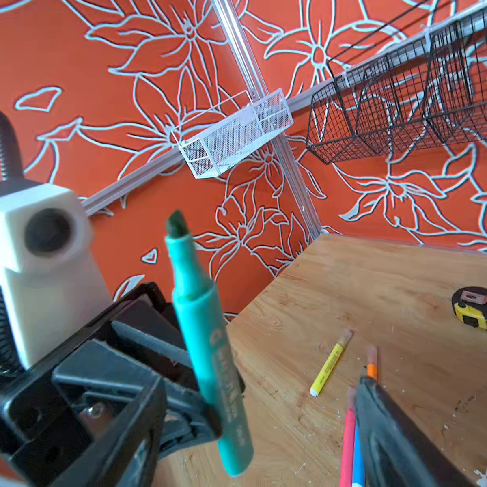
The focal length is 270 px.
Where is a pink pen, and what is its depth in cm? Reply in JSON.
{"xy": [348, 438], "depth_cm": 38.2}
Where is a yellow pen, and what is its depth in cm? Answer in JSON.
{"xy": [329, 362], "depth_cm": 49.4}
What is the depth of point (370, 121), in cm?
59.1
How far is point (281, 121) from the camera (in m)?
0.666
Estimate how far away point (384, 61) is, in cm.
48.4
